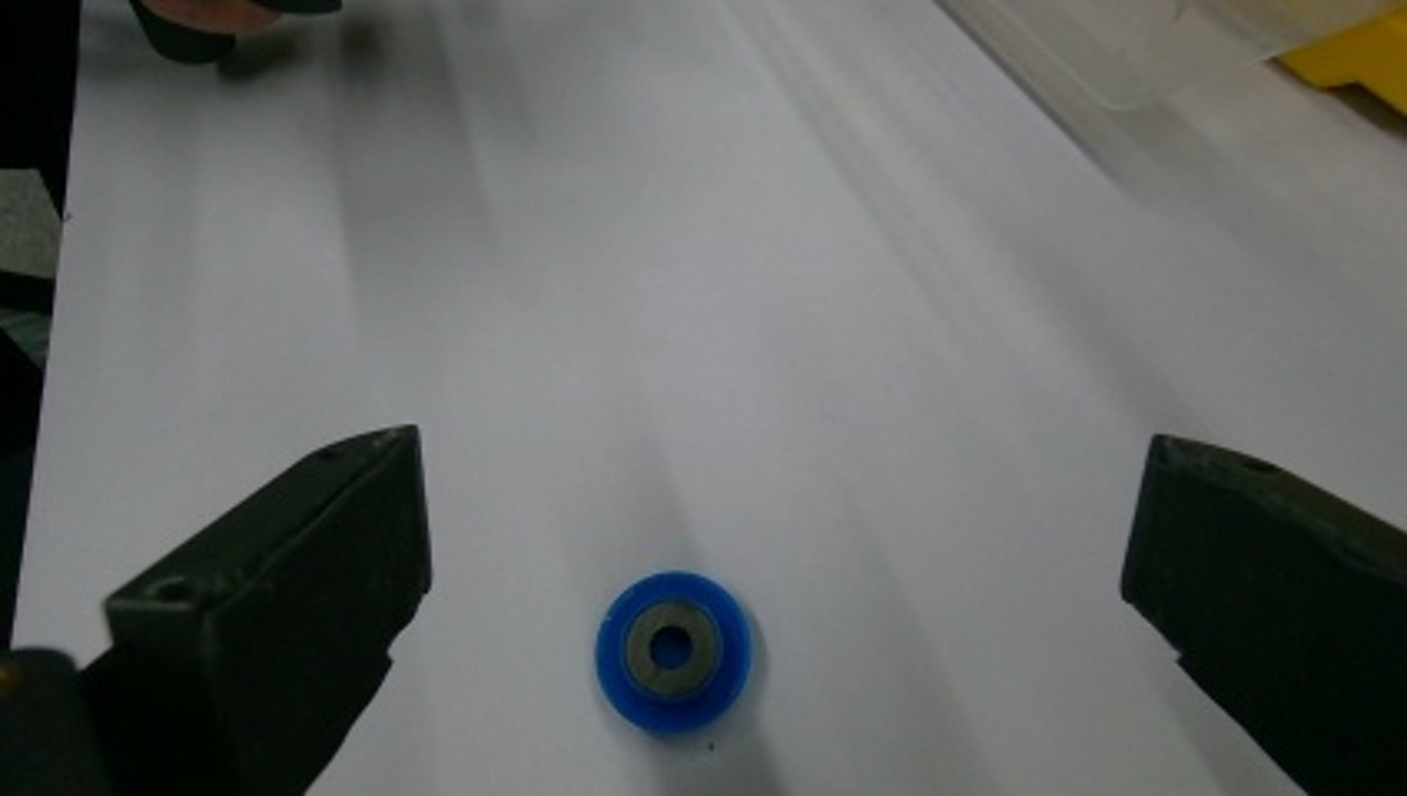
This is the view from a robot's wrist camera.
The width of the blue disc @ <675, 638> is 29 mm.
